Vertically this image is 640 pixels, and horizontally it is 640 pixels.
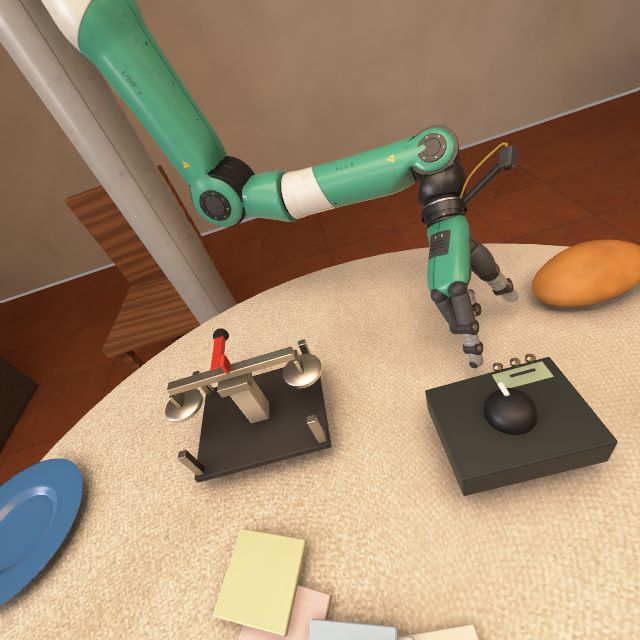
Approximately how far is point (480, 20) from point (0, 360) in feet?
11.457

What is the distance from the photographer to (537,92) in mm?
2660

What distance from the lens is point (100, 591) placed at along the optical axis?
0.476 metres

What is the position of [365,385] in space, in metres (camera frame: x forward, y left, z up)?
(0.589, -0.073, -0.105)

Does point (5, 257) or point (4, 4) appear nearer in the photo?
point (4, 4)

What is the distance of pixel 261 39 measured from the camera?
226.7cm

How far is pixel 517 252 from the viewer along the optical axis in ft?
2.331

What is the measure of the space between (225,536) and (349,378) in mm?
284

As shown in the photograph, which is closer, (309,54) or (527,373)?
(527,373)

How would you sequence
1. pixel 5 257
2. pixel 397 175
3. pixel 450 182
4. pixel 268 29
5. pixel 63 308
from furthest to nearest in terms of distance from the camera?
1. pixel 5 257
2. pixel 63 308
3. pixel 268 29
4. pixel 397 175
5. pixel 450 182

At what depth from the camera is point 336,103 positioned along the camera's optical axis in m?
2.547

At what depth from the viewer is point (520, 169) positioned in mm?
2371

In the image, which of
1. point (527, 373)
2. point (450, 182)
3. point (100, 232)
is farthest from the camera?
point (100, 232)

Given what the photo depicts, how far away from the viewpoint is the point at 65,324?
2.599m

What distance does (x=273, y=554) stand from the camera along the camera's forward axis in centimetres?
43.5

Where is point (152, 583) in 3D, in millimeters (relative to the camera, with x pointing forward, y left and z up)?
(465, 212, -334)

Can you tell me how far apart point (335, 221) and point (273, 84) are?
0.973 metres

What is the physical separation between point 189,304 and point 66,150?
236.3 cm

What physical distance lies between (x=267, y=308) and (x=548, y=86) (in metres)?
3.035

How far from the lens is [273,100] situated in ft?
8.165

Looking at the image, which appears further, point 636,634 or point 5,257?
point 5,257

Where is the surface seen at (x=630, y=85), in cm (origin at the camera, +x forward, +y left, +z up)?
(270.7, -228.9, 172.9)

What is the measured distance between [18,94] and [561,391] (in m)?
3.229
